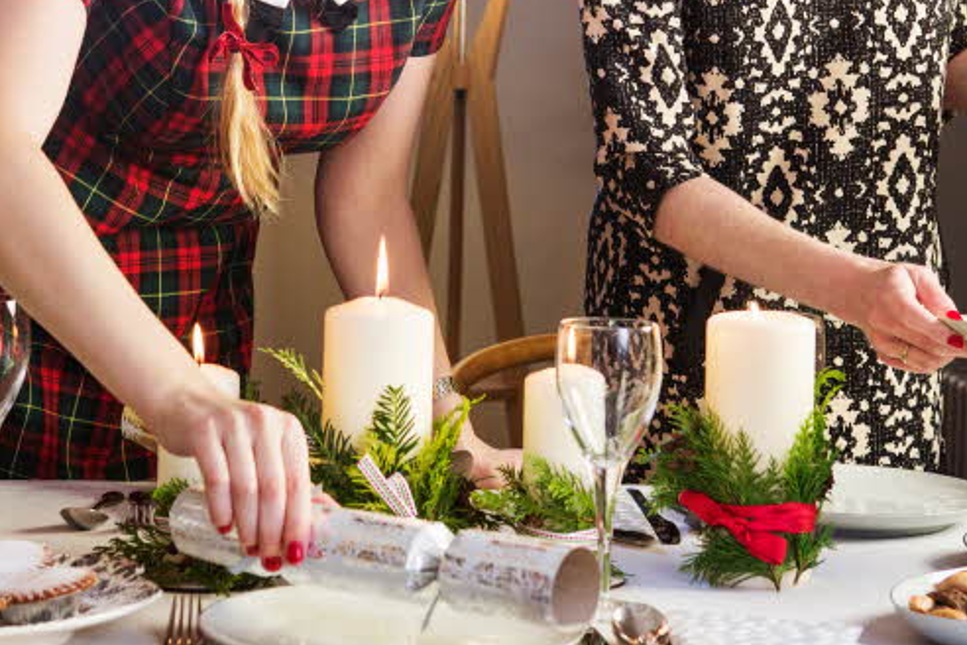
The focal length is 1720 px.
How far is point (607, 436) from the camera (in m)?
1.021
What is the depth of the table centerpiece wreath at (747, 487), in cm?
113.6
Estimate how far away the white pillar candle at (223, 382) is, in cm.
121.5
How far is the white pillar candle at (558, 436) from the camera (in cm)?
117.4
